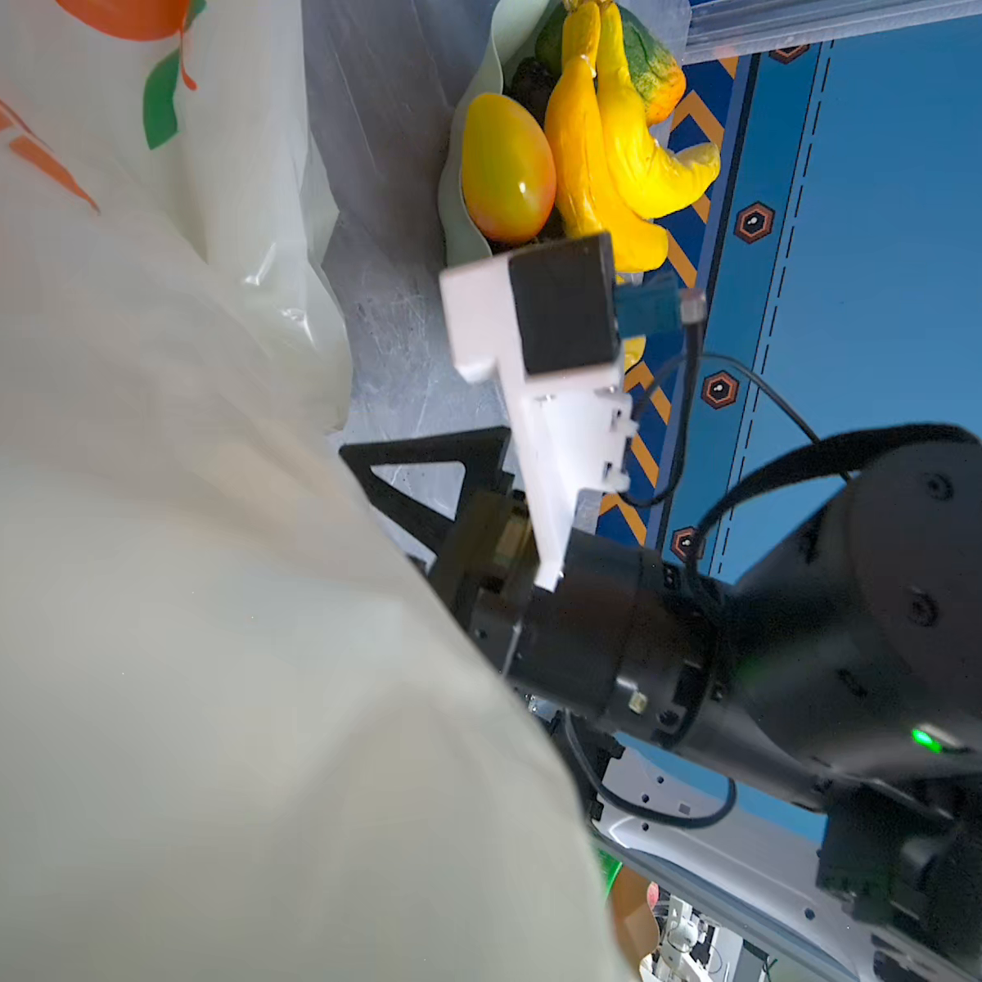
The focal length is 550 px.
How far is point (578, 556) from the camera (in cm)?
18.7
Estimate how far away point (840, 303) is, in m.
0.651
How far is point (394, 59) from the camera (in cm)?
29.2
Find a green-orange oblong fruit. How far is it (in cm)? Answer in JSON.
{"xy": [505, 168], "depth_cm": 26.4}
